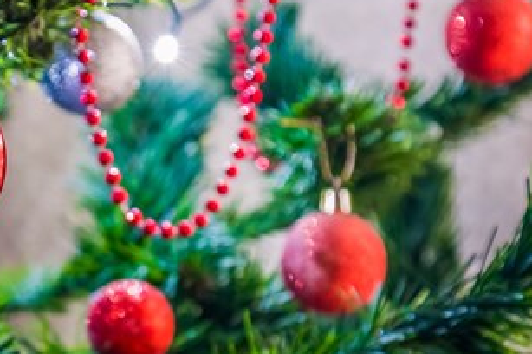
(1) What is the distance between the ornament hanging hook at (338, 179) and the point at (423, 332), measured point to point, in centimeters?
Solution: 10.2 cm
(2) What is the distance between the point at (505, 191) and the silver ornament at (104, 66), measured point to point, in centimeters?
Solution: 46.7 cm
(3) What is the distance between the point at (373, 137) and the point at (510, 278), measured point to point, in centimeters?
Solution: 12.1 cm
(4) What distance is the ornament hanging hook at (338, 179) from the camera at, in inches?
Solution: Around 33.0 in.
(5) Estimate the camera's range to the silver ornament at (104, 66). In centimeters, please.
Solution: Roughly 77.3 cm.
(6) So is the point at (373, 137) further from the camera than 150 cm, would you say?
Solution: no
